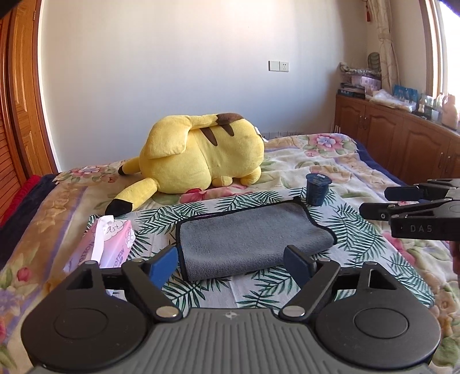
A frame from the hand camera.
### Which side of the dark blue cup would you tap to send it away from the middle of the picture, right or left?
left

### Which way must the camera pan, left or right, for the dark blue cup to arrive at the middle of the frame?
right

